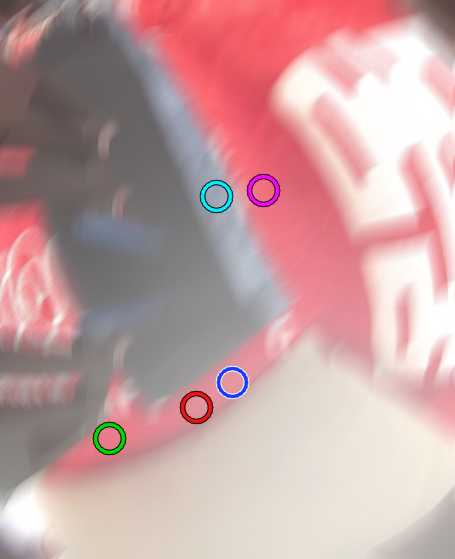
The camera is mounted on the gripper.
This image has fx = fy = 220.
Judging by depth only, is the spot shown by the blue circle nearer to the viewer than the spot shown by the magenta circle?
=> yes
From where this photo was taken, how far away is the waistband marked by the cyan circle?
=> 18.8 cm
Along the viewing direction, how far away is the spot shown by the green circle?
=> 13.7 cm
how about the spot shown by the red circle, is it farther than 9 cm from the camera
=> yes
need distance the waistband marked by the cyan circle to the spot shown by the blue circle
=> 17.3 cm
